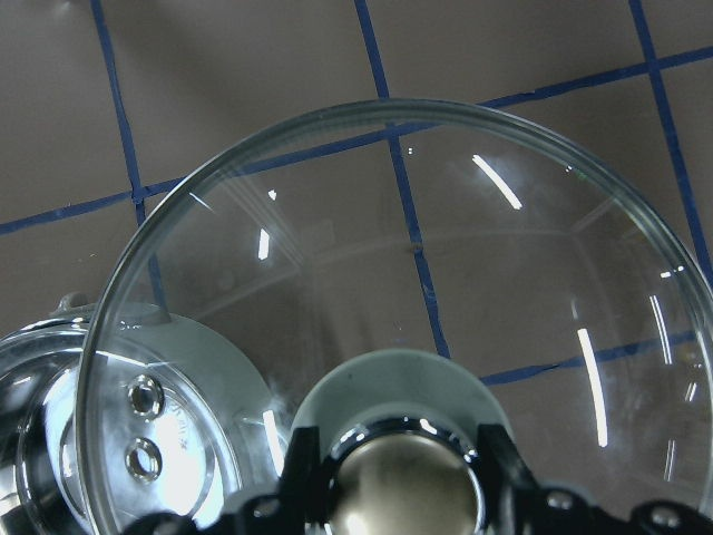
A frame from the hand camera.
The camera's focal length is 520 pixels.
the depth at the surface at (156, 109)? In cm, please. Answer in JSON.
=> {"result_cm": 48.3}
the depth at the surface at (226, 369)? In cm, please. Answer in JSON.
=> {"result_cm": 31.1}
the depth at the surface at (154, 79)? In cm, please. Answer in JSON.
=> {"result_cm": 48.4}
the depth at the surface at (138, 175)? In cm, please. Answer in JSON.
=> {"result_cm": 48.3}
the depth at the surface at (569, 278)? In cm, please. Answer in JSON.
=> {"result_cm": 42.3}
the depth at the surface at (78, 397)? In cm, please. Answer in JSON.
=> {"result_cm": 20.8}
